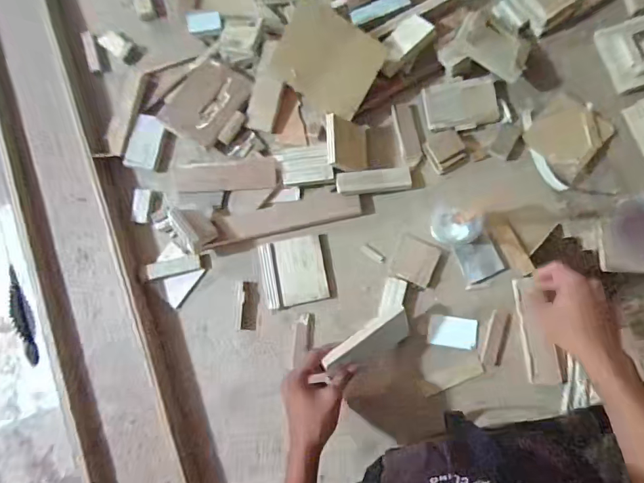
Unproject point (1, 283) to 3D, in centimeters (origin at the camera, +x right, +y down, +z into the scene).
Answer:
(-58.0, 7.7, 77.0)

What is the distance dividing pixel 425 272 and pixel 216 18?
22.83 inches

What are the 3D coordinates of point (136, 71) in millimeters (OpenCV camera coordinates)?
(-345, -319, 774)

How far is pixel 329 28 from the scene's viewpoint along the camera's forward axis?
24.77 inches

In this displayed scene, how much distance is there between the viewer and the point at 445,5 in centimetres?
65.2

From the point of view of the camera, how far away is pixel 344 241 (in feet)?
2.156

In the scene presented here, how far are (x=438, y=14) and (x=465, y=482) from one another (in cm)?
67.9

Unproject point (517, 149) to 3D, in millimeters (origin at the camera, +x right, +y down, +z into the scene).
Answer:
(331, -155, 642)

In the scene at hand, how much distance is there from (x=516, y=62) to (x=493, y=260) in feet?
1.068

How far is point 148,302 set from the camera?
26.47 inches

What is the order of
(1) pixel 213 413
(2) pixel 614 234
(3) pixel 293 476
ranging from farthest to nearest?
(1) pixel 213 413 → (2) pixel 614 234 → (3) pixel 293 476

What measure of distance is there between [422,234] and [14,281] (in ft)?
2.379

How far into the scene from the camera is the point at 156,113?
74.3 centimetres

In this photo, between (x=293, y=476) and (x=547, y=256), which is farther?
(x=547, y=256)

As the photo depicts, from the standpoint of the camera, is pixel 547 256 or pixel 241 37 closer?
pixel 547 256

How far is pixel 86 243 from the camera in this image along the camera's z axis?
73.5cm

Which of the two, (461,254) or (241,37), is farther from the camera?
(241,37)

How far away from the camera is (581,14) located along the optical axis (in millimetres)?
657

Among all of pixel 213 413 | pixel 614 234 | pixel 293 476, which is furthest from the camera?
pixel 213 413

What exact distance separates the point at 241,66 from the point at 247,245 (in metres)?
0.333

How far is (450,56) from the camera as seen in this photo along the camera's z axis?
2.129ft

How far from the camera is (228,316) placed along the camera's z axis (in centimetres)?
67.1

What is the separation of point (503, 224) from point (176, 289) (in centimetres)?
55.7
